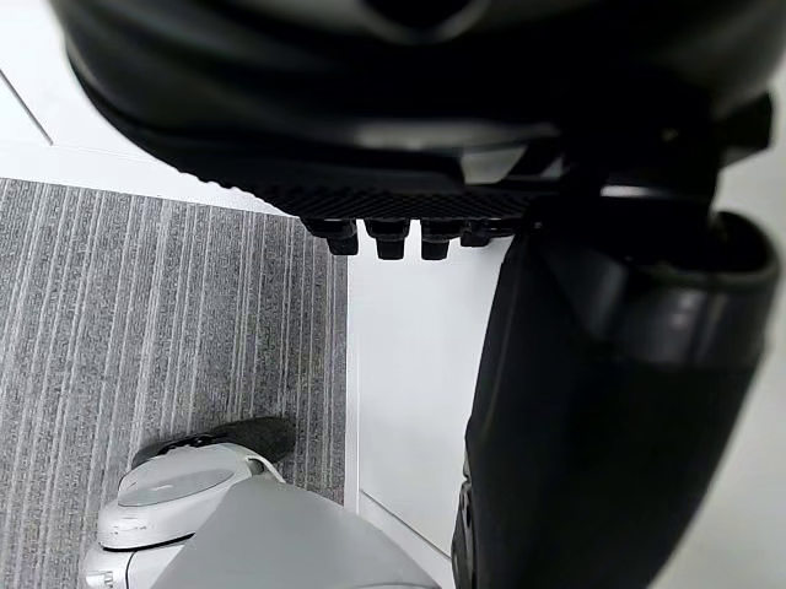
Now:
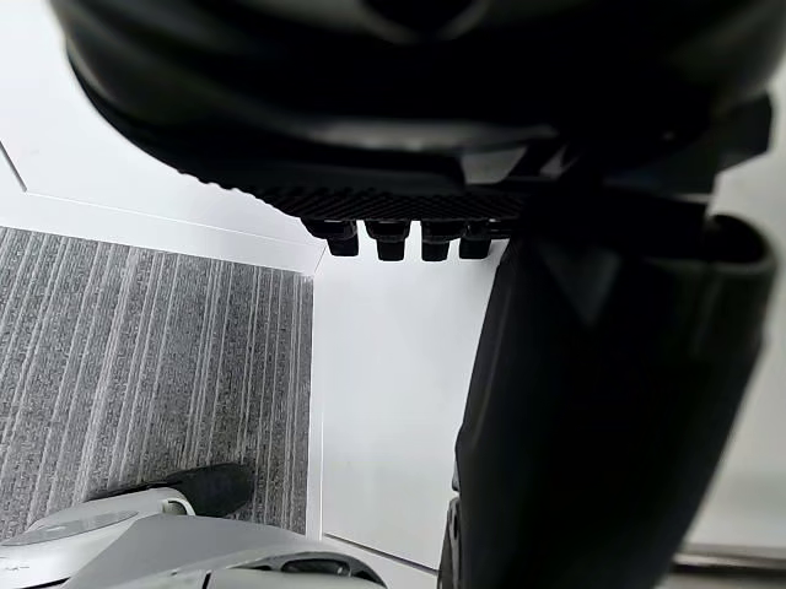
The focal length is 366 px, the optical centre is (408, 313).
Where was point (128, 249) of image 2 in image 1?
[161, 202]
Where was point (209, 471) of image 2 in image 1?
[252, 424]
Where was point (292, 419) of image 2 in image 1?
[330, 375]
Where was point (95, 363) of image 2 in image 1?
[139, 320]
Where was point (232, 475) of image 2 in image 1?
[274, 428]
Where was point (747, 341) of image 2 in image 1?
on the gripper
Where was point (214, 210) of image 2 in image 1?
hidden
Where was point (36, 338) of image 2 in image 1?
[82, 295]
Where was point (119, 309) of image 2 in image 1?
[158, 266]
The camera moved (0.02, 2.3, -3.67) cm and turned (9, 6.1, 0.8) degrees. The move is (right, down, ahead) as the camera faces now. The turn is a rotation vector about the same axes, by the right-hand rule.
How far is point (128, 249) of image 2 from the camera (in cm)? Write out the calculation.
Same point in image 1: (161, 202)
Lens distortion: small
With the camera's turn undone = (161, 202) rotated by (-9, -6.1, -0.8) degrees = (109, 260)
Shift in x = 109 - 128 = -19 px
Pixels from centre = 109 - 408 = -299 px
Depth = (focal length * move right - pixels from centre * move ahead) / shift = (366 * 0.02 - (-299) * (-3.67)) / (-19) = (7.32 - 1097.33) / (-19) = -1090.01 / (-19) = 57.4 cm
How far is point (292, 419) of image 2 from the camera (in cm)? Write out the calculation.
Same point in image 1: (330, 375)
Lens distortion: small
With the camera's turn undone = (330, 375) rotated by (-9, -6.1, -0.8) degrees = (285, 441)
Shift in y = 441 - 419 = 22 px
Pixels from centre = 441 - 313 = 128 px
Depth = (focal length * move down - pixels from centre * move ahead) / shift = (366 * 2.3 - 128 * (-3.67)) / 22 = (841.8 - (-469.76)) / 22 = 1311.56 / 22 = 59.6 cm
